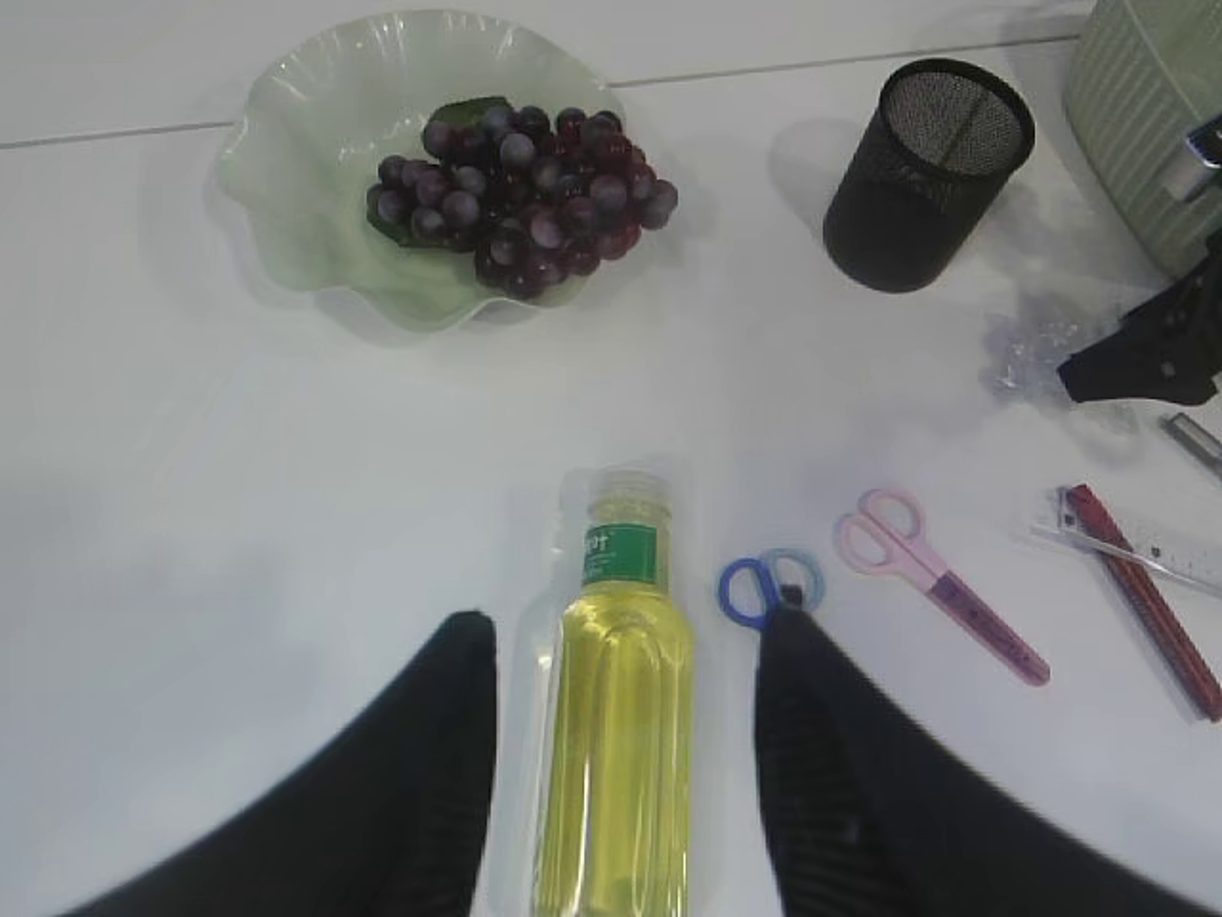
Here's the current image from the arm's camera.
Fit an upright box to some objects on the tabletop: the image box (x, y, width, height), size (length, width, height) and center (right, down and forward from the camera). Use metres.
black mesh pen holder: [823, 59, 212, 233], [0.090, 0.080, 0.103], [0.176, -0.157, 0.533] m

